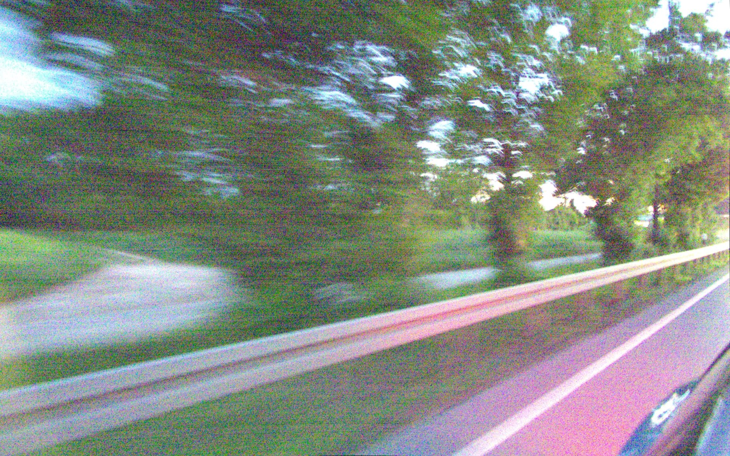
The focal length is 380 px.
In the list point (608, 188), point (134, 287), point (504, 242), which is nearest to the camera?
point (504, 242)

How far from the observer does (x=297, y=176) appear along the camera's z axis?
229 inches

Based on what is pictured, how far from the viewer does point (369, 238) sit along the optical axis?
661 centimetres

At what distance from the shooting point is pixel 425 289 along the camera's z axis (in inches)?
502

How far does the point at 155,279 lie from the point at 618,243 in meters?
18.9

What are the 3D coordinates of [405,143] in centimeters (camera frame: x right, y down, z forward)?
(93, -157, 769)

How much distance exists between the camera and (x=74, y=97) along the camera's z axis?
13.9 feet

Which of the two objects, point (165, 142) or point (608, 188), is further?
point (608, 188)

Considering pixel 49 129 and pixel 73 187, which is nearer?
pixel 49 129

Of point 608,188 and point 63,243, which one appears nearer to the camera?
point 63,243

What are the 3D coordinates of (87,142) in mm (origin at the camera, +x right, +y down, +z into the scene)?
(-3244, -930, 4487)

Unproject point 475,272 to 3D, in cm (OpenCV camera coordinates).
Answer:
(572, 233, 1880)

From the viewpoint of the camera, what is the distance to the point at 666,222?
21.5m

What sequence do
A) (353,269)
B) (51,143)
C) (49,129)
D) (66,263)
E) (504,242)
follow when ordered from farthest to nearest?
(66,263) > (504,242) > (353,269) > (51,143) > (49,129)

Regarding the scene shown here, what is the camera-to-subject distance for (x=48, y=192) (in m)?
4.81

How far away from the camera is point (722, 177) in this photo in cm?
2331

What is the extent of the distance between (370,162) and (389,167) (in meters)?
1.30

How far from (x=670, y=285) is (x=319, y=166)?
1014 centimetres

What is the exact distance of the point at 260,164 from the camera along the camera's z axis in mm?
5432

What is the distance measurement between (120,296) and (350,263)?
854 cm

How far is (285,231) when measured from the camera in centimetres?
594

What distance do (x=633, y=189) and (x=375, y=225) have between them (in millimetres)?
13332

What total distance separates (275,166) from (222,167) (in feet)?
3.99
